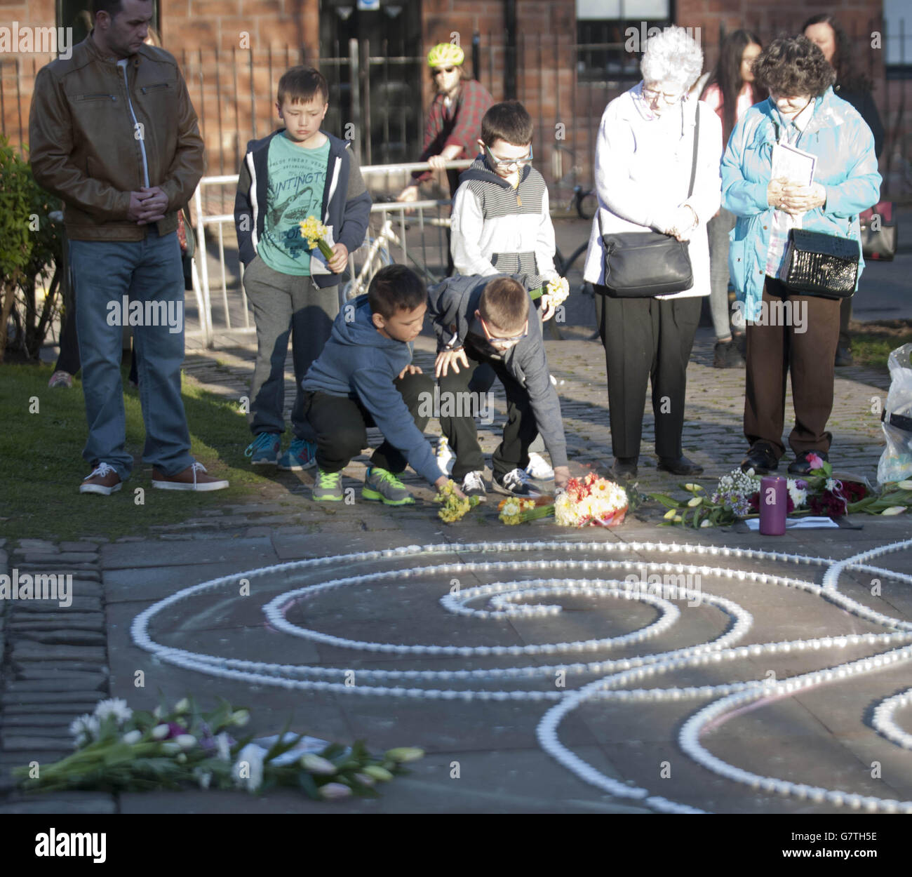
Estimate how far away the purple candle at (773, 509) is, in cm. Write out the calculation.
Opposite edges: (774, 476), (772, 535)
Real span ~ 25.2 cm
Span in pixels = sqrt((774 - 772)**2 + (535 - 476)**2) = 59 px
Focal length ~ 1400 px
Distance = focal length * real span / span in pixels = 1400 * 25.2 / 59 = 598.0 cm
